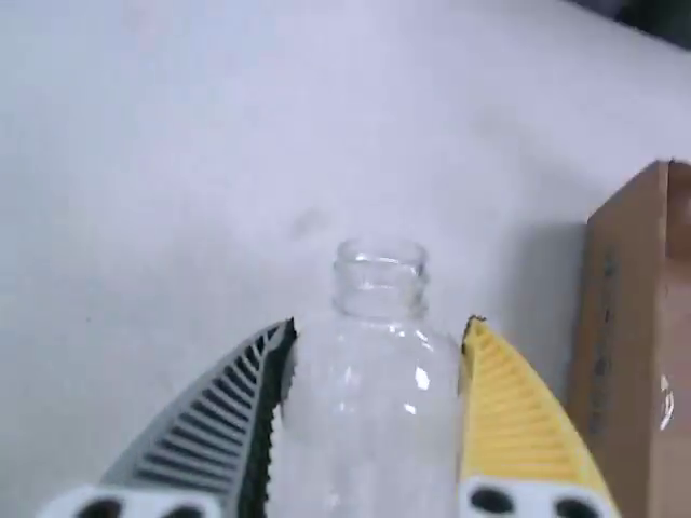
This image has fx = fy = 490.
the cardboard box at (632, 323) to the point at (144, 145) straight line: 23.4 centimeters.
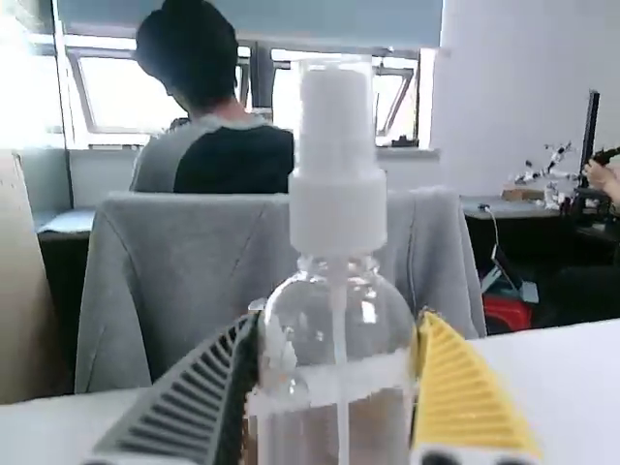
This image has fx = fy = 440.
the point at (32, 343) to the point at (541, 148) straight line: 272.4 centimeters.
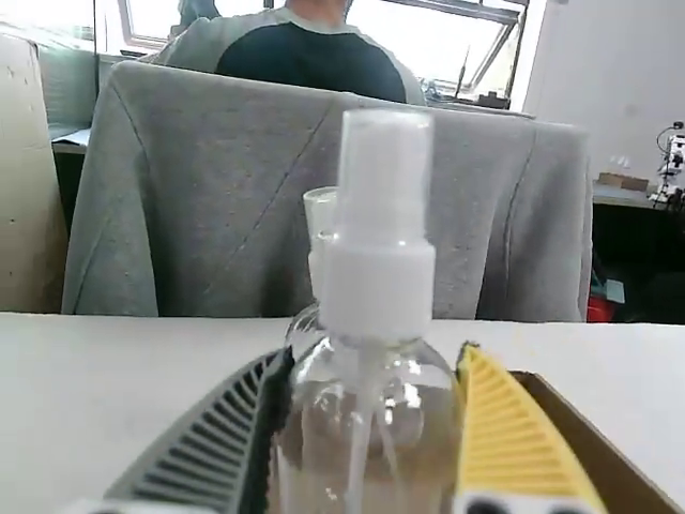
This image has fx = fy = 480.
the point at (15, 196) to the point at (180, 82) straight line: 93.3 centimeters.
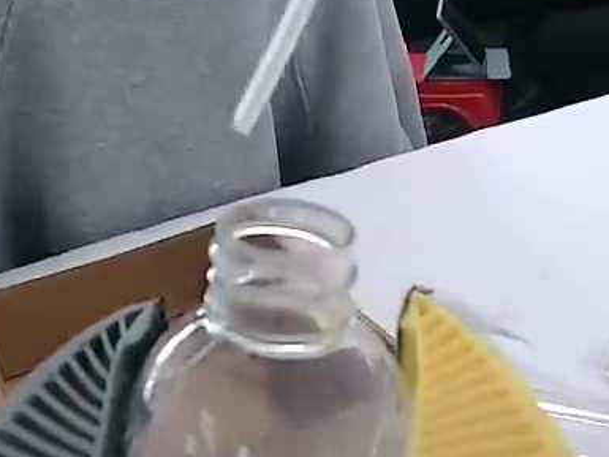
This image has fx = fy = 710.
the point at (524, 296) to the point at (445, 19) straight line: 147.5 centimeters.
